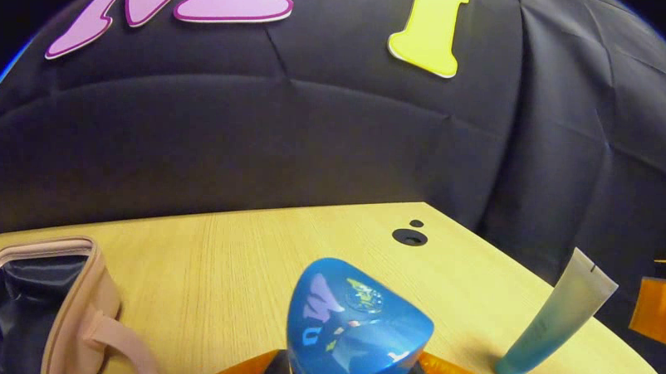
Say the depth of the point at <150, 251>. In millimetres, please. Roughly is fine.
about 263 millimeters
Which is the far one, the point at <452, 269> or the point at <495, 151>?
the point at <495, 151>
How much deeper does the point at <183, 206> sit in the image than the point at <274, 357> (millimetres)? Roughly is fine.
about 234 millimeters
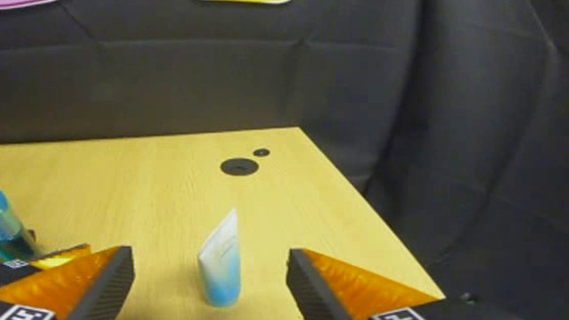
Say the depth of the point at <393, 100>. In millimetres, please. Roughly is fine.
about 691 millimeters
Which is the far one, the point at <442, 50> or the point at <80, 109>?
the point at <442, 50>
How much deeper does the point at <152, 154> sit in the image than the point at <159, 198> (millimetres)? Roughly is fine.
about 104 millimeters
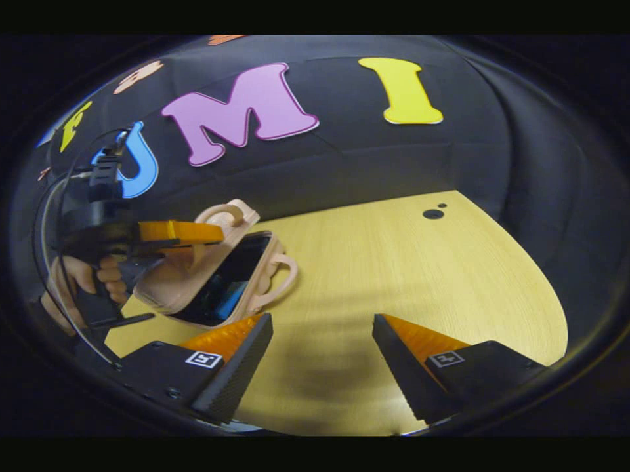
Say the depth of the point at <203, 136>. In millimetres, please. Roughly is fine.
about 447 millimeters
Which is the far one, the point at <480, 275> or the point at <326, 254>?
the point at <326, 254>
